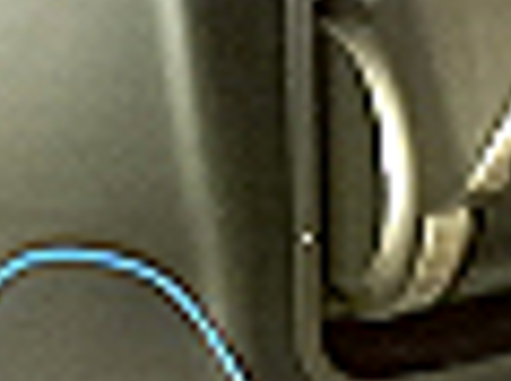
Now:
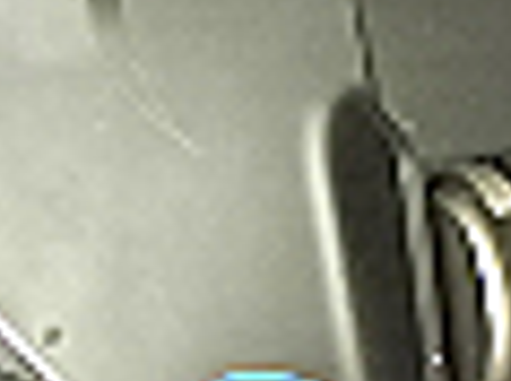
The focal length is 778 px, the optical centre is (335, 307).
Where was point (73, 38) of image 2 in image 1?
out of view
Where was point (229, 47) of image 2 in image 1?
out of view
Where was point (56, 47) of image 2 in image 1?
out of view
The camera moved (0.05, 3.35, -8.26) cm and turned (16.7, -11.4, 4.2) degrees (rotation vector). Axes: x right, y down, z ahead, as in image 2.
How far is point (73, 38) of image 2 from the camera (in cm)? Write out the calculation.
Same point in image 1: out of view, so can't triangulate
Estimated depth ≈ 37.9 cm
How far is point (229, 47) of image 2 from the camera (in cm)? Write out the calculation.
Same point in image 1: out of view, so can't triangulate
Estimated depth ≈ 39.8 cm
